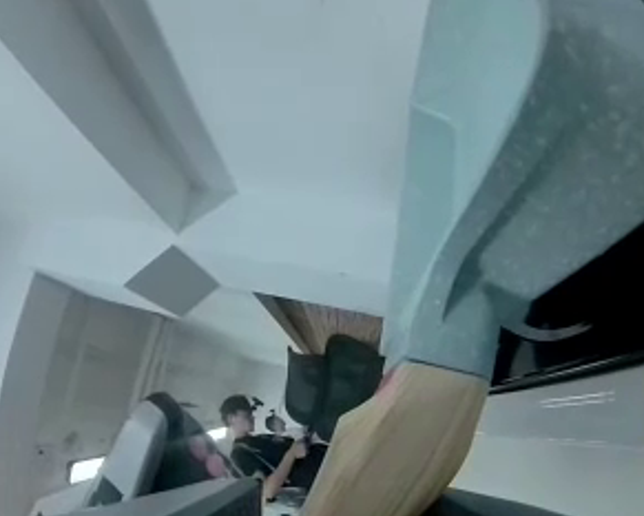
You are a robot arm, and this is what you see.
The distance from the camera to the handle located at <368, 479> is 0.064 m.
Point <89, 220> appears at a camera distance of 0.949 m.
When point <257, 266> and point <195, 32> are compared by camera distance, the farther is point <257, 266>.
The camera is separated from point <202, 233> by 0.917 m.
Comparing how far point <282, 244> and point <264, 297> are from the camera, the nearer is point <282, 244>.
